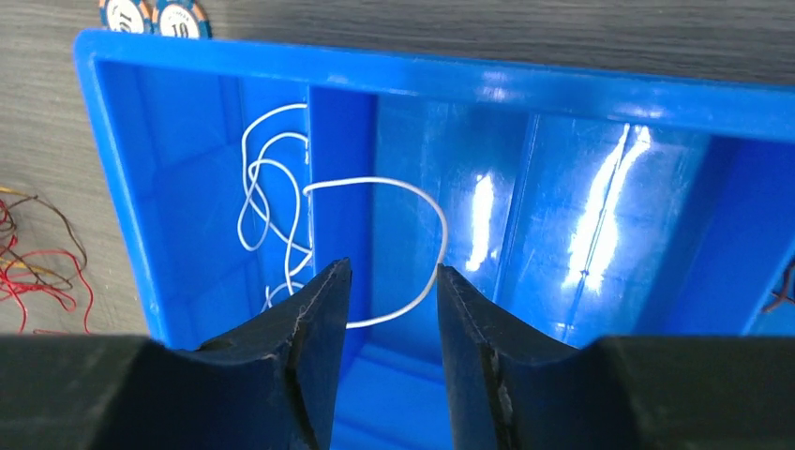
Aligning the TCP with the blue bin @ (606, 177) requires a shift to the right.
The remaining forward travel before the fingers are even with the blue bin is 5.4 cm.
